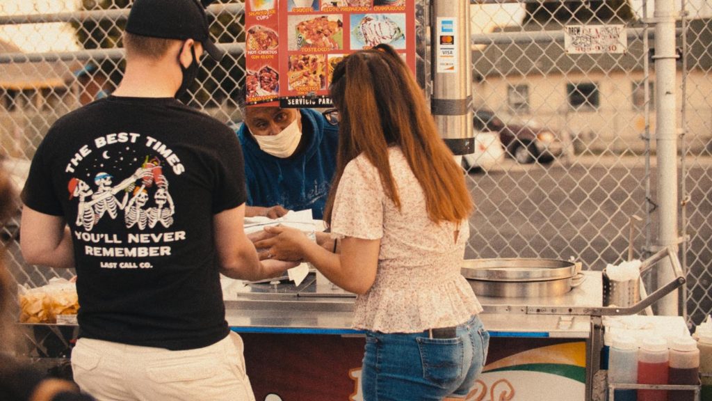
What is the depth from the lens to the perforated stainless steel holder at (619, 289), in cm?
333.8
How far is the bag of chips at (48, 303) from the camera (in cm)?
363.9
